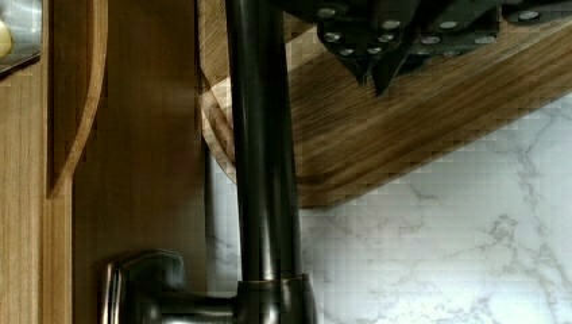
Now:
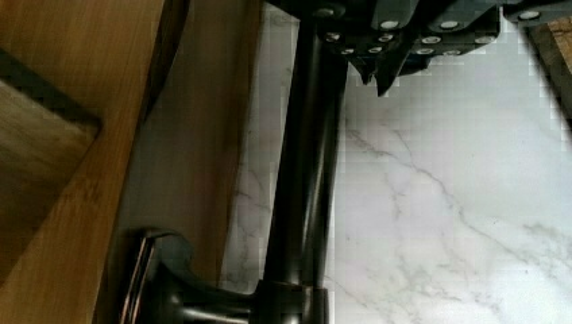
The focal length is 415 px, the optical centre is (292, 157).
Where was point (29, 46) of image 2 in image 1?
out of view
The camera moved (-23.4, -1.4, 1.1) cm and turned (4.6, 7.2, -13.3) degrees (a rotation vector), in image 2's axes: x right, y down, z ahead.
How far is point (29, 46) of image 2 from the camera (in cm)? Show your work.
In image 1: out of view, so can't triangulate
Depth by eye ~ 11.5 cm
